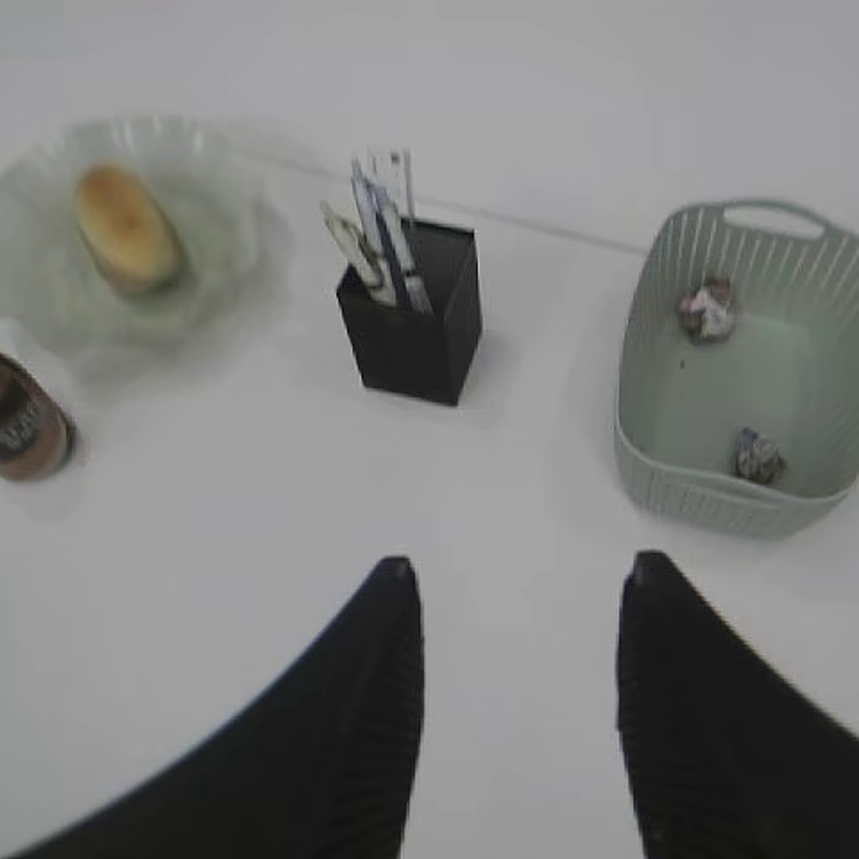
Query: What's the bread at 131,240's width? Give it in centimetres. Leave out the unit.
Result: 5.6
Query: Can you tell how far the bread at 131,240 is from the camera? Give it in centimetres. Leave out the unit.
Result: 63.3
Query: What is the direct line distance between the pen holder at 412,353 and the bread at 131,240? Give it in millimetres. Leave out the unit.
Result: 227
